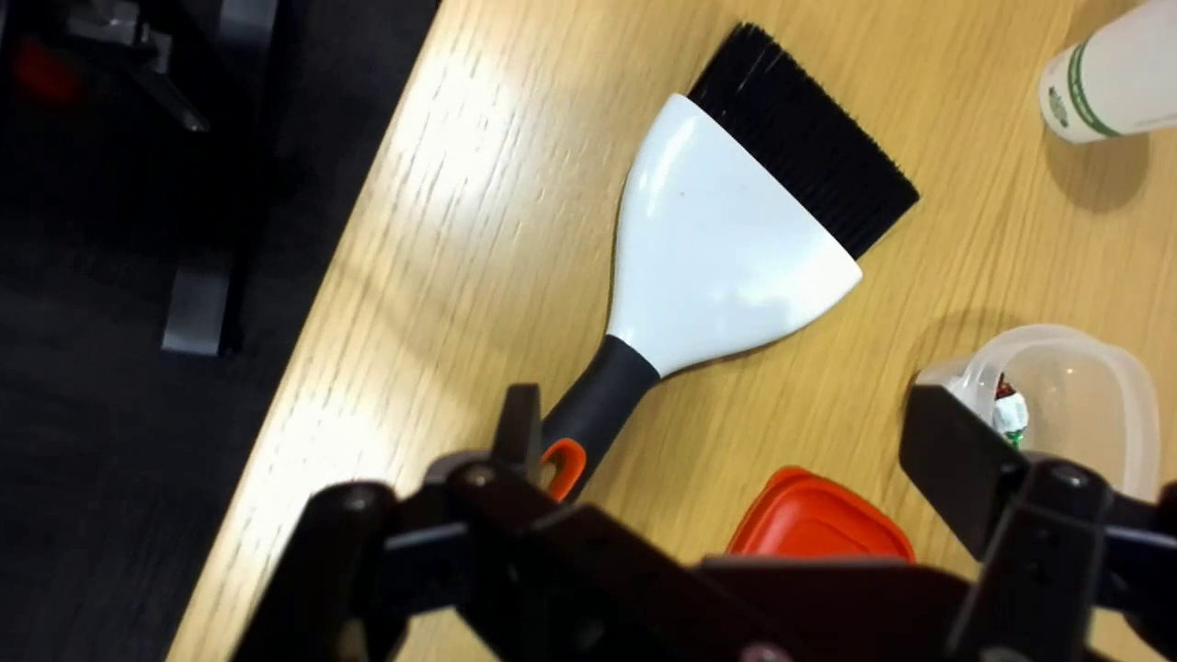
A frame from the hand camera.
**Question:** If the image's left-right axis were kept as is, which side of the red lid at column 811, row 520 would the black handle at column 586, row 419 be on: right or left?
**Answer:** left

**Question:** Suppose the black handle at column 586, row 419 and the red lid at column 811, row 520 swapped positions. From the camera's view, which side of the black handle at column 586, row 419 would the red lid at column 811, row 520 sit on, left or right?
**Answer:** left

